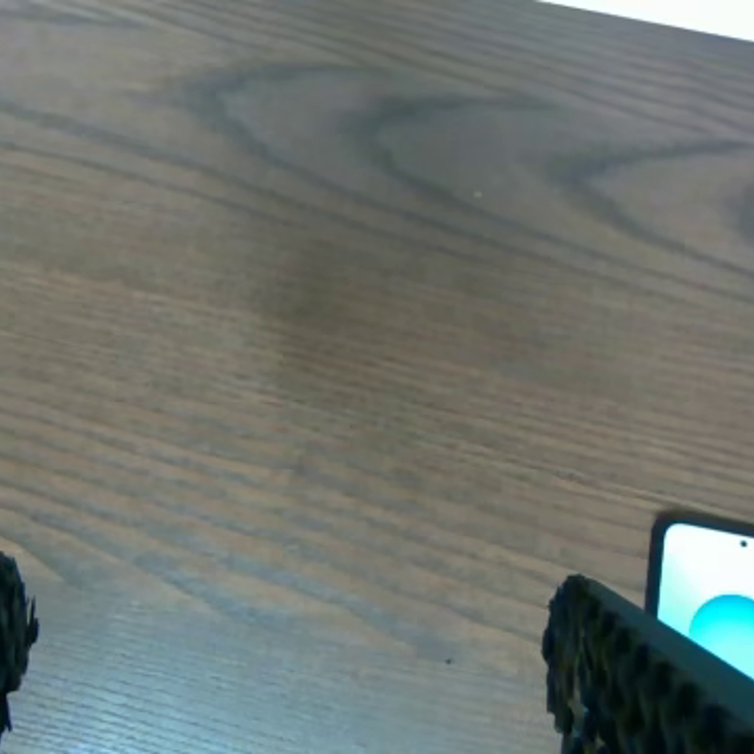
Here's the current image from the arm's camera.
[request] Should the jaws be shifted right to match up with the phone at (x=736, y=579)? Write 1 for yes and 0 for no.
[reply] 1
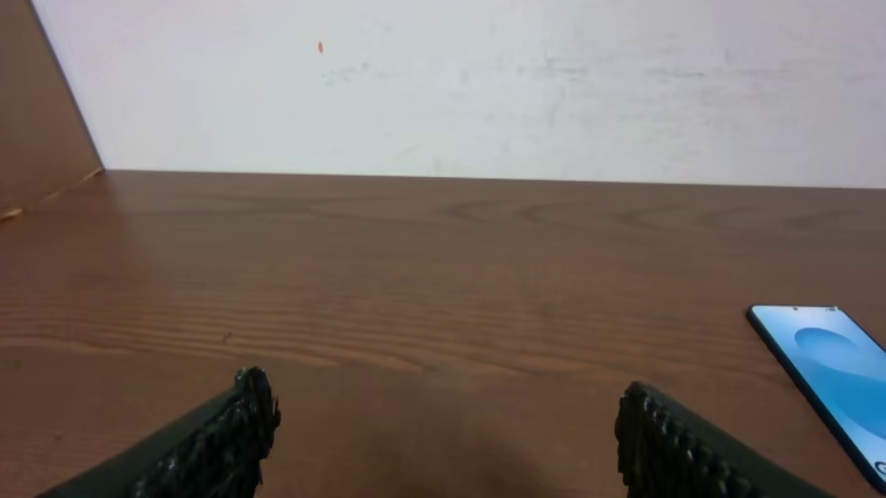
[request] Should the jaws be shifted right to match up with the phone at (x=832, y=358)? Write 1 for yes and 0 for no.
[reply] 1
